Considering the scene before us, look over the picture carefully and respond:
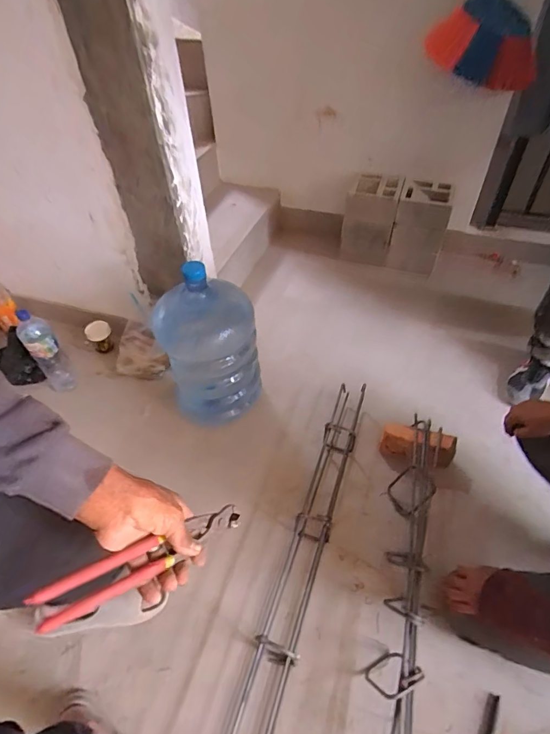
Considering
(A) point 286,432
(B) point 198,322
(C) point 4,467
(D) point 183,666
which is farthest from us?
(A) point 286,432

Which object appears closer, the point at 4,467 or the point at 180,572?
the point at 4,467

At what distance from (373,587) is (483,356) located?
832mm

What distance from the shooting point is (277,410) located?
4.185 feet

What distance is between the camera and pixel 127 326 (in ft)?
4.625

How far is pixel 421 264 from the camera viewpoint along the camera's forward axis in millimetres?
1632

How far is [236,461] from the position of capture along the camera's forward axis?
115.1cm

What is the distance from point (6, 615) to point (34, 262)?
1017 millimetres

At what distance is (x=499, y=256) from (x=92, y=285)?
61.62 inches

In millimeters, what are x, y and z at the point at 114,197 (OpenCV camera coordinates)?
(-420, -443, 1098)

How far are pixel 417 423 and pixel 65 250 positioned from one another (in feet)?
3.852

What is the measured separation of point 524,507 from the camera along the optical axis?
1.017 meters

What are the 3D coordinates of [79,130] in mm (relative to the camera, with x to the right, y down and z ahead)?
(-461, -558, 995)

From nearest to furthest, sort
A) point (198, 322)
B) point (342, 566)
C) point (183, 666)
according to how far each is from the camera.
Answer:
1. point (183, 666)
2. point (342, 566)
3. point (198, 322)

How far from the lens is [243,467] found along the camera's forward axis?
3.710 ft

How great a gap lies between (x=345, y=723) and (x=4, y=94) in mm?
1587

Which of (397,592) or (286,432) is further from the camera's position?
(286,432)

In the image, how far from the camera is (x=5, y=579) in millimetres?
433

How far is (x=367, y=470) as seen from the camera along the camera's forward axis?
1153mm

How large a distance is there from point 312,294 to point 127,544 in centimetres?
139.6

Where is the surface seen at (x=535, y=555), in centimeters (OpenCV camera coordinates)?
(63.5, 45.9, 97.6)

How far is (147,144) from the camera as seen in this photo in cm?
93.9
